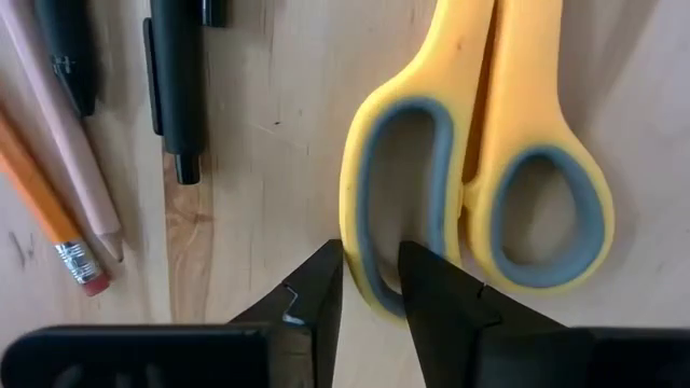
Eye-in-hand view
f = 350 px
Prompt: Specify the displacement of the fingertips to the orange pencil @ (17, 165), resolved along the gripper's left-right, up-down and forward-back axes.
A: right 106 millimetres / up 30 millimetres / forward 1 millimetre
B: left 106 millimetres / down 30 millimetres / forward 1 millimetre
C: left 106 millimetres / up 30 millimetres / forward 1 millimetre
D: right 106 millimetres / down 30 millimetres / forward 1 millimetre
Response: C

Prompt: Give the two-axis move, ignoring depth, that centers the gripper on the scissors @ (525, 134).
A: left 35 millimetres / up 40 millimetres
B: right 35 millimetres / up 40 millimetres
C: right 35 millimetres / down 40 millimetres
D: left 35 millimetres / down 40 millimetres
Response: B

